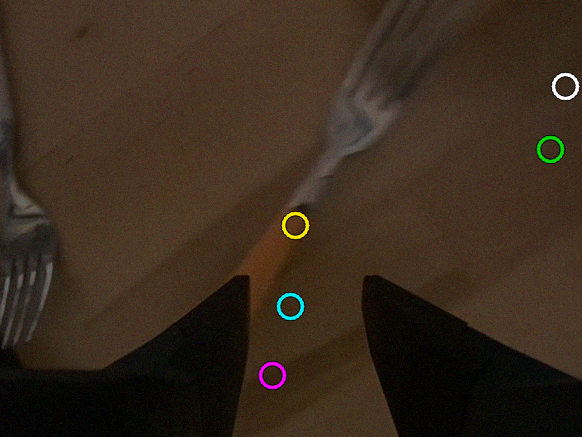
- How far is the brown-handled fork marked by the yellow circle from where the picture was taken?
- Roughly 0.153 meters
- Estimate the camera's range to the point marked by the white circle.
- Roughly 0.155 meters
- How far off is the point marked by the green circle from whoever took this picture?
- Roughly 0.154 meters
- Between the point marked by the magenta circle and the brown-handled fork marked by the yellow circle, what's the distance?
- Roughly 0.060 meters
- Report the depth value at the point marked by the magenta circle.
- Roughly 0.154 meters
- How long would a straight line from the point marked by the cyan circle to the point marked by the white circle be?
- Roughly 0.135 meters
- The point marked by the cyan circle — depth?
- Roughly 0.155 meters
